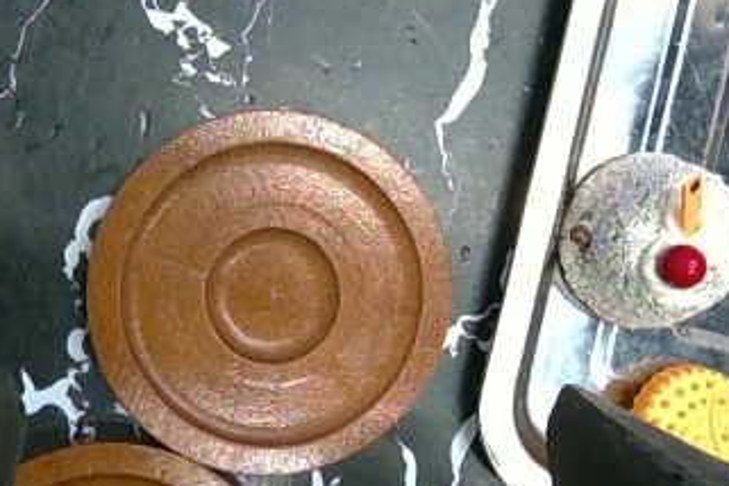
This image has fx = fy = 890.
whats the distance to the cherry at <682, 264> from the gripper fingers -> My estimate: 0.157 m.
